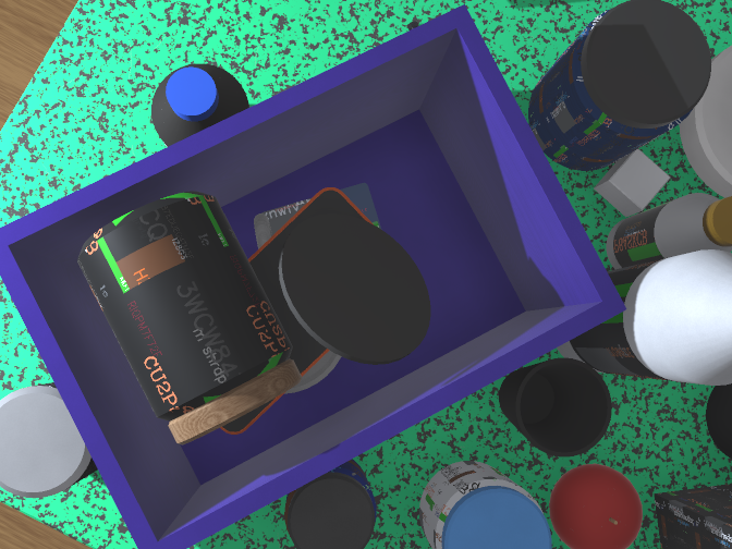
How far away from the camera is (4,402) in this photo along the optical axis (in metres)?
0.480

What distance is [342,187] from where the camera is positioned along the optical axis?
2.046 feet

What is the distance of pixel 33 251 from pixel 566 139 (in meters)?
0.367

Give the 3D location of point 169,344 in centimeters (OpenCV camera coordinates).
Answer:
(-10.3, 3.7, 42.3)

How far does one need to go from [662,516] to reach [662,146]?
0.953 ft

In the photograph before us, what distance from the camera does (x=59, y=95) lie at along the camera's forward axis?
0.618 m

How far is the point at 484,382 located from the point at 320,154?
242 millimetres

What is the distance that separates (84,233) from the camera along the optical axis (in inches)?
19.45

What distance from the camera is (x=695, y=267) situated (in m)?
0.432

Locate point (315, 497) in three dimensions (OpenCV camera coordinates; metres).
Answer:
(-0.032, 0.141, 0.510)

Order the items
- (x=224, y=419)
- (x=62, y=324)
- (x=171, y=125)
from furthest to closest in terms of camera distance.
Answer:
1. (x=171, y=125)
2. (x=62, y=324)
3. (x=224, y=419)

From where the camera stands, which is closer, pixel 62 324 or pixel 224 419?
pixel 224 419

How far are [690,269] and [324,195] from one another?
0.217m

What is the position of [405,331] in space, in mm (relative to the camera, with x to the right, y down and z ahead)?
(23, 33, 467)

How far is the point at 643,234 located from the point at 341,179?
0.227 metres

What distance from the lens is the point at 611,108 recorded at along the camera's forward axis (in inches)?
19.98

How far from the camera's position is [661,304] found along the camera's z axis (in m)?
0.436

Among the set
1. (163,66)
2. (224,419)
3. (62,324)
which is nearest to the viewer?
(224,419)

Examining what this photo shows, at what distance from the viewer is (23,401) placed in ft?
1.576

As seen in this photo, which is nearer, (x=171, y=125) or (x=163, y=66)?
(x=171, y=125)

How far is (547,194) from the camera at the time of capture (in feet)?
1.516

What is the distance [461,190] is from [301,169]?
126 millimetres
